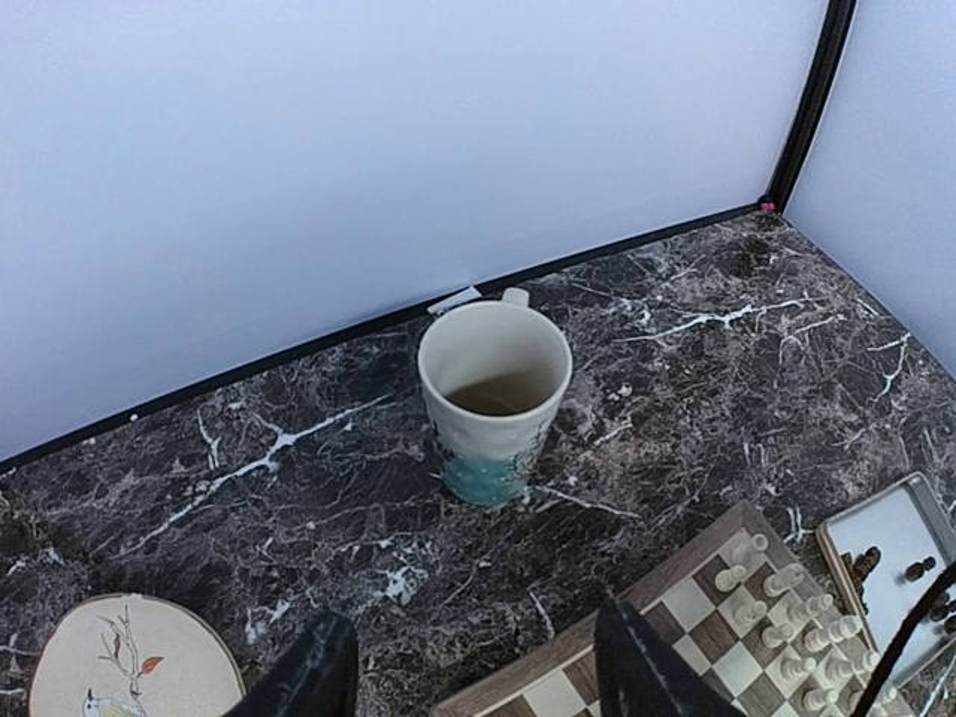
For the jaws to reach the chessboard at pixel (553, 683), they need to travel 52 mm to the right, 211 mm down and 108 mm forward.
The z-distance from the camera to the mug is 360 mm.
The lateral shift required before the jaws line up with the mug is 16 mm to the right.
